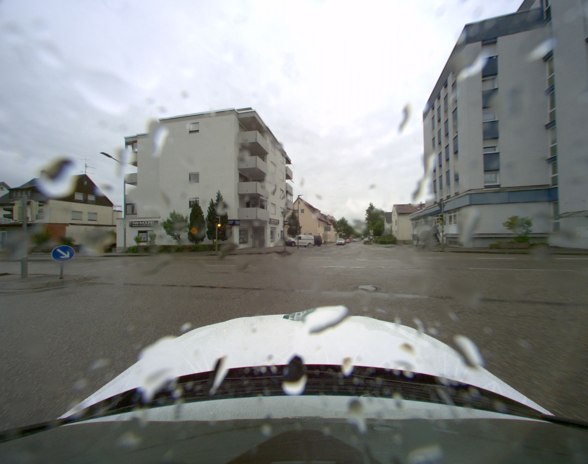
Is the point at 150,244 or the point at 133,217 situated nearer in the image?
the point at 150,244

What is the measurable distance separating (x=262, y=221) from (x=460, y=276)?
22.4 m

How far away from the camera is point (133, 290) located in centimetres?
654

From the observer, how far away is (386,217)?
76099 mm

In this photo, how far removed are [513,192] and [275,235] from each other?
24.7 metres

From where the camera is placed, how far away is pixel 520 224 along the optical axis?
1494 cm

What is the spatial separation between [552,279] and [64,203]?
149 ft

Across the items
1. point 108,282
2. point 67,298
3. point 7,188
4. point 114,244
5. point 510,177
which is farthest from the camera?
point 7,188

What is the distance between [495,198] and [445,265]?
1500 cm

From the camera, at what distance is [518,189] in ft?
60.0

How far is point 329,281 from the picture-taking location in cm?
695

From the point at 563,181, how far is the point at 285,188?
2892 centimetres

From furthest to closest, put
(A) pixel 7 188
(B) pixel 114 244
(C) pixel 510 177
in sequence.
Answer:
(A) pixel 7 188
(B) pixel 114 244
(C) pixel 510 177

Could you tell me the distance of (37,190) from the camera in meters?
29.5

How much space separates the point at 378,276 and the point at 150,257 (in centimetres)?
1666

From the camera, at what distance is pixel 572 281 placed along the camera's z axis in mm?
5980

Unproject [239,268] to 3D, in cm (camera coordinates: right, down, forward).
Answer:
(-262, 168, 984)

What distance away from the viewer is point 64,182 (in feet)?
101

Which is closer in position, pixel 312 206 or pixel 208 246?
pixel 208 246

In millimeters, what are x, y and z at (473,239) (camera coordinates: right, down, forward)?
(15513, 782, 19490)

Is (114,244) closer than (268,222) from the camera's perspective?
No

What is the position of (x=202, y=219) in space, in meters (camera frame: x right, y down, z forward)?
(-8.77, -1.03, 20.08)

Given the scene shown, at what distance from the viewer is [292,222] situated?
1410 inches
